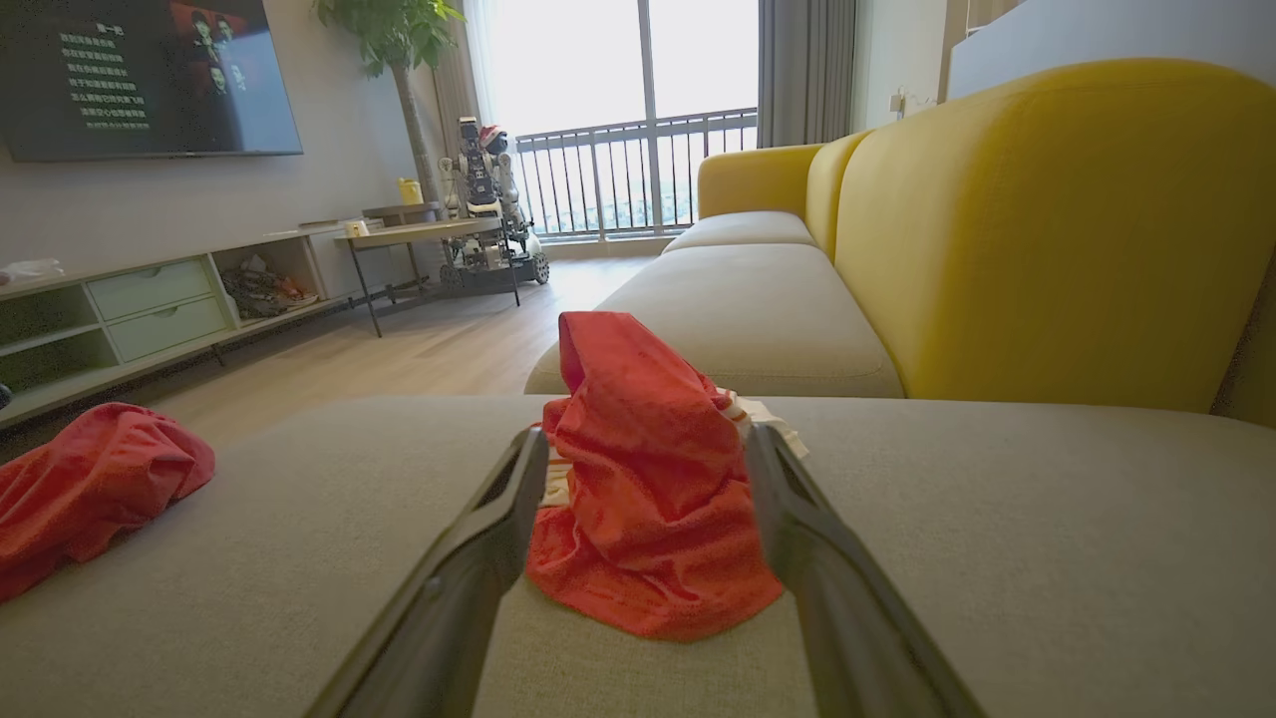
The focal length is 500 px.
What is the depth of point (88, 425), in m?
0.403
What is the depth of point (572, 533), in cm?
29.8
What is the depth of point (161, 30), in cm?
188.8
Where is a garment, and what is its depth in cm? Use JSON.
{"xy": [648, 499], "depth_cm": 26.8}
